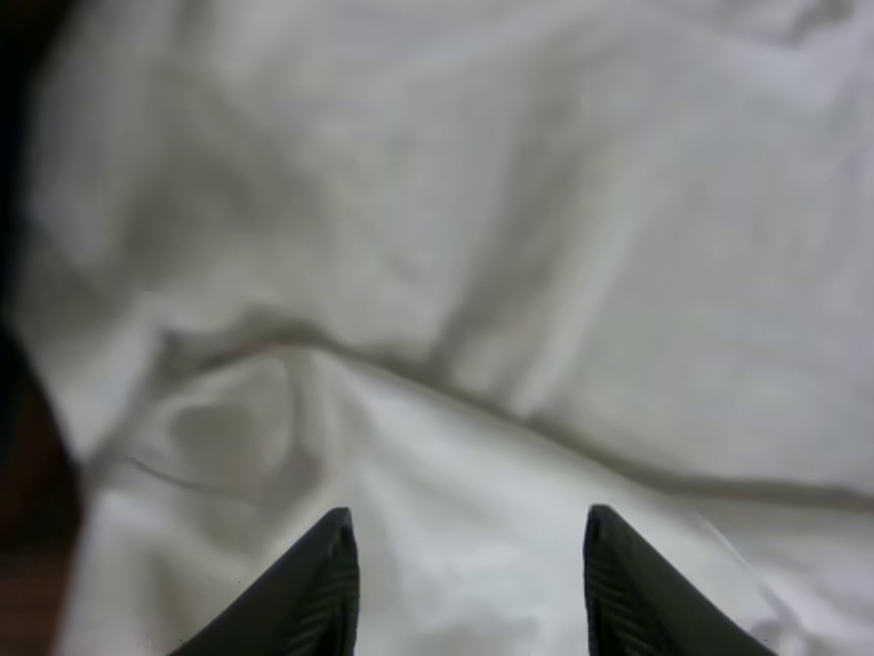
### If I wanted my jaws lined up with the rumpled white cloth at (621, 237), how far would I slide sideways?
4.7 centimeters right.

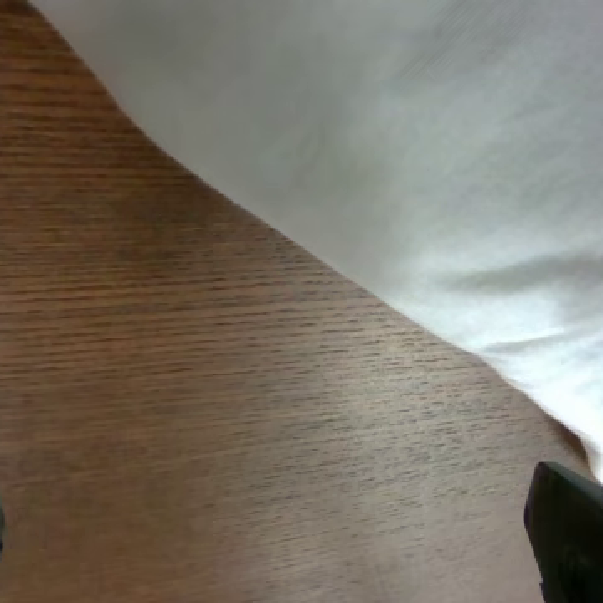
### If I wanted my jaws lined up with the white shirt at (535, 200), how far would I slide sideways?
7.1 centimeters right.

